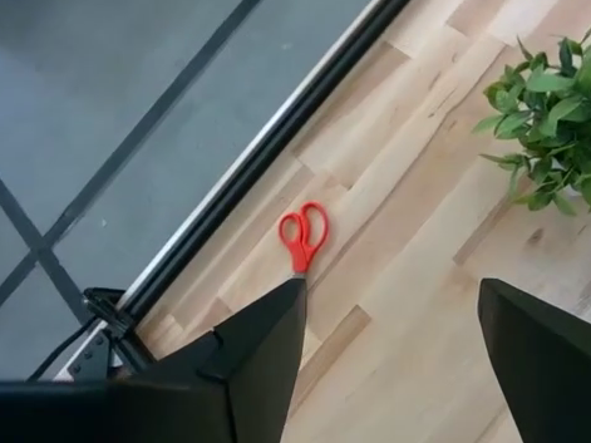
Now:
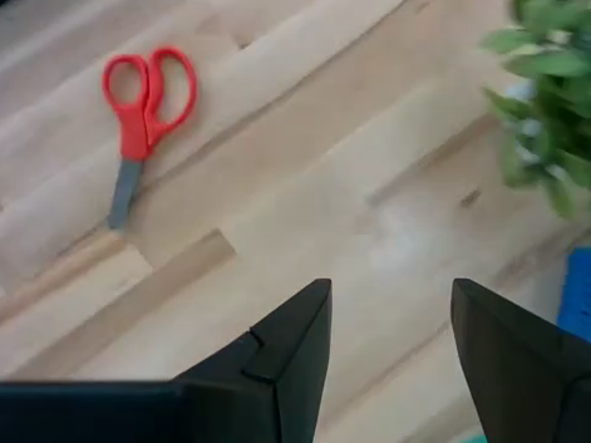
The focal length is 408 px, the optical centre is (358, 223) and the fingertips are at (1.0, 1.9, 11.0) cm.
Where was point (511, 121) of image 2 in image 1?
[514, 167]
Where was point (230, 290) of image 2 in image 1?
[372, 348]
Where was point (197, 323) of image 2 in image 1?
[355, 377]
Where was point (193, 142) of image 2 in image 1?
[331, 253]
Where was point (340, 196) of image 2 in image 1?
[432, 262]
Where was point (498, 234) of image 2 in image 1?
[572, 256]
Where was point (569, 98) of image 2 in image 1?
[536, 139]
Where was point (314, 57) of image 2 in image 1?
[392, 179]
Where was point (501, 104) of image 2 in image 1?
[500, 160]
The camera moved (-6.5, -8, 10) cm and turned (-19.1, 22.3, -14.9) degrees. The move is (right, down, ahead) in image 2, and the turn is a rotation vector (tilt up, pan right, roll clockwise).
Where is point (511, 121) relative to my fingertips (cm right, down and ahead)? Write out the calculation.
Match in image 1: (514, 167)
Lens distortion: small
With the camera's turn undone = (514, 167) rotated by (19.1, -22.3, 14.9) degrees = (382, 50)
Parallax in x = 382 − 511 = -129 px
Pixels from centre = 382 − 358 = 24 px
Depth = (focal length × move right − pixels from centre × move ahead) ÷ parallax = (408 × (-6.5) − 24 × 10) ÷ (-129) = (-2652 − 240) ÷ (-129) = -2892 ÷ (-129) = 22.4 cm
Right of the camera = (x − centre x) × depth ÷ focal length = (511 − 358) × 22.4 ÷ 408 = 8.4 cm
Down from the camera = (y − centre y) × depth ÷ focal length = (121 − 223) × 22.4 ÷ 408 = -5.6 cm
Offset = (right, down, depth) − fingertips = (8.4, -5.6, 22.4) − (1.0, 1.9, 11.0) = (7.4, -7.5, 11.4) cm
Between the fingers? no
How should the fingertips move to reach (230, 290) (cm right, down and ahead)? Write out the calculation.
Match in image 1: (372, 348)
Lens distortion: small
With the camera's turn undone = (372, 348) rotated by (19.1, -22.3, 14.9) degrees = (194, 190)
Parallax in y = 190 − 290 = -100 px
Pixels from centre = 190 − 223 = -33 px
Depth = (focal length × move down − pixels from centre × move ahead) ÷ parallax = (408 × (-8) − (-33) × 10) ÷ (-100) = (-3264 − (-330)) ÷ (-100) = -2934 ÷ (-100) = 29.3 cm
Right of the camera = (x − centre x) × depth ÷ focal length = (230 − 358) × 29.3 ÷ 408 = -9.2 cm
Down from the camera = (y − centre y) × depth ÷ focal length = (290 − 223) × 29.3 ÷ 408 = 4.8 cm
Offset = (right, down, depth) − fingertips = (-9.2, 4.8, 29.3) − (1.0, 1.9, 11.0) = (-10.2, 2.9, 18.3) cm
Between the fingers? no
